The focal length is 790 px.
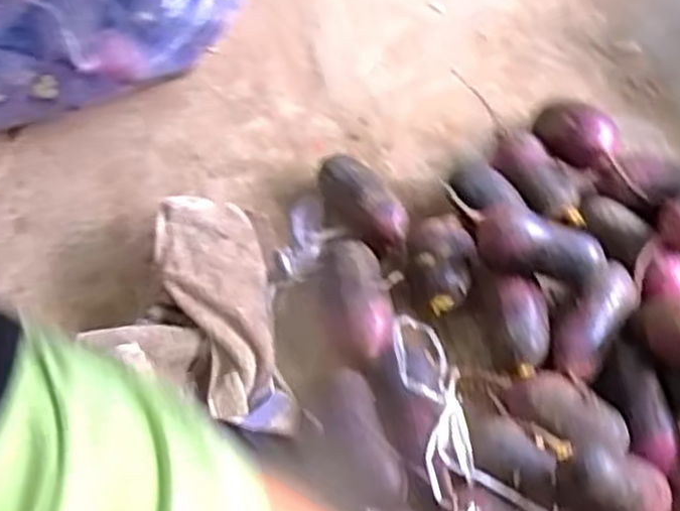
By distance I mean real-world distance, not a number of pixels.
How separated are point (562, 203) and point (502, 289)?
0.462 feet

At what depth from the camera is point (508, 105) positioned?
37.58 inches

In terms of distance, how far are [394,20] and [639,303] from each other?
517 mm

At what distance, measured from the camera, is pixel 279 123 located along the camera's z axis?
0.97 metres

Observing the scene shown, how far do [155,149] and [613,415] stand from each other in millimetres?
587

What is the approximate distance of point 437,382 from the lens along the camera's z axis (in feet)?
2.33

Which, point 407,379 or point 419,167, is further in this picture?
point 419,167

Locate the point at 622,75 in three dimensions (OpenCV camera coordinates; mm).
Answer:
(342, -217, 962)

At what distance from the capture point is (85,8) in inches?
34.35

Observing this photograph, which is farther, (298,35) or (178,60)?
(298,35)

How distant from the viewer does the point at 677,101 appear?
3.089 ft

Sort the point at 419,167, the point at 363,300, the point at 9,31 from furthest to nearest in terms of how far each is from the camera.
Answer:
the point at 419,167
the point at 9,31
the point at 363,300

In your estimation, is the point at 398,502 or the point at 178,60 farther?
the point at 178,60

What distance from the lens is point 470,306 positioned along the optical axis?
2.577 feet

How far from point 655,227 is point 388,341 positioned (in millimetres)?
294

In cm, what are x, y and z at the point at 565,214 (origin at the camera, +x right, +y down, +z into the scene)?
(23.2, -4.2, 80.8)

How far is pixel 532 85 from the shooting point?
1008 millimetres

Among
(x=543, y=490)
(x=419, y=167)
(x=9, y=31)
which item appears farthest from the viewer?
(x=419, y=167)

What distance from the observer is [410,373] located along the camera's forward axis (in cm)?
70.4

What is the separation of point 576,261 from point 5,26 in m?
0.63

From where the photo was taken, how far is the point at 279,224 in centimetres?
87.5

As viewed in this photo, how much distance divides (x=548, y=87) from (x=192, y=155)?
0.45m

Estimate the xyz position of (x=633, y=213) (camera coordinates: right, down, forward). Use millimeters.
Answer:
(301, -43, 806)
